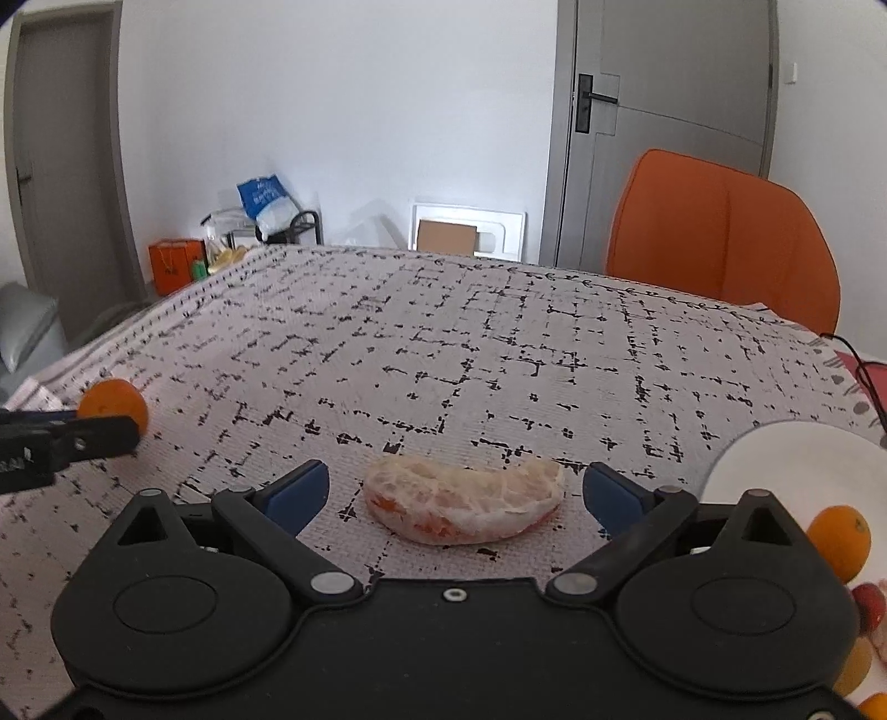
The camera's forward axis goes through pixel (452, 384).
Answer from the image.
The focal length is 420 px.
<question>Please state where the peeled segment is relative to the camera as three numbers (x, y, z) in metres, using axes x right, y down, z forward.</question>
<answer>(-0.009, 0.052, 0.150)</answer>
